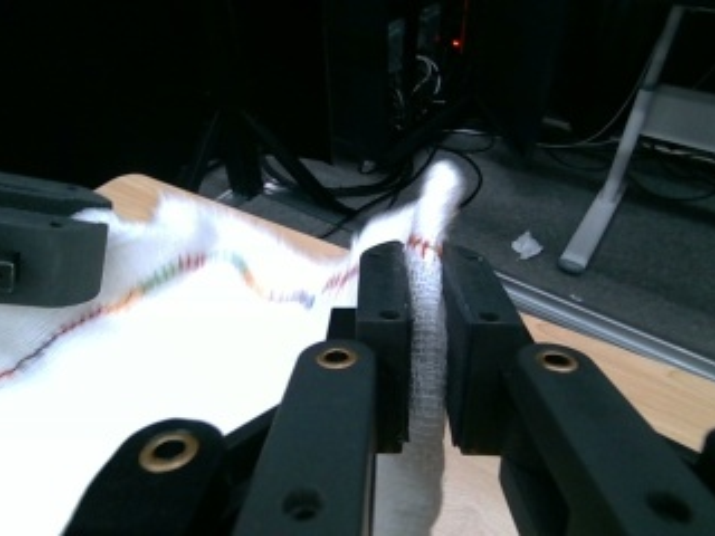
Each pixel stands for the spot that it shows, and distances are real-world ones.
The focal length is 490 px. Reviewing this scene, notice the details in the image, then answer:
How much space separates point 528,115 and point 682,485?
1.530m

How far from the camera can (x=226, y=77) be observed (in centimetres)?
126.4

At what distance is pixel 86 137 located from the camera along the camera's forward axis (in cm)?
111.2

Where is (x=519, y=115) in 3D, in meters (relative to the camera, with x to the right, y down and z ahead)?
(0.507, -0.478, 1.492)

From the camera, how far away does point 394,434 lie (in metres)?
0.079

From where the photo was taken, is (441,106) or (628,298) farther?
(441,106)

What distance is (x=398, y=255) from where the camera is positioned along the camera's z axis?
10.0 cm

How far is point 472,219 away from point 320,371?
1477 mm

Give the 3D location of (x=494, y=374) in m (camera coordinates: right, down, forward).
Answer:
(0.022, 0.017, 0.075)

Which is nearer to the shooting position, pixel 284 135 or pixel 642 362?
pixel 642 362

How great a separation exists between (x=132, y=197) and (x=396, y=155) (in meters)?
1.220

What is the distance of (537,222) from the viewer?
4.804 ft

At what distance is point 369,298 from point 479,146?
73.32 inches

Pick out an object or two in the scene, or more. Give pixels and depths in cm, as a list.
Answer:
- cloth (425, 336): 9.2 cm

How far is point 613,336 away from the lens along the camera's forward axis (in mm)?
1120

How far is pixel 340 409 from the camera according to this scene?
6.0 cm

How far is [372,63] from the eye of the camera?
141.1 centimetres

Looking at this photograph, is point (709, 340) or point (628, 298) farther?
point (628, 298)
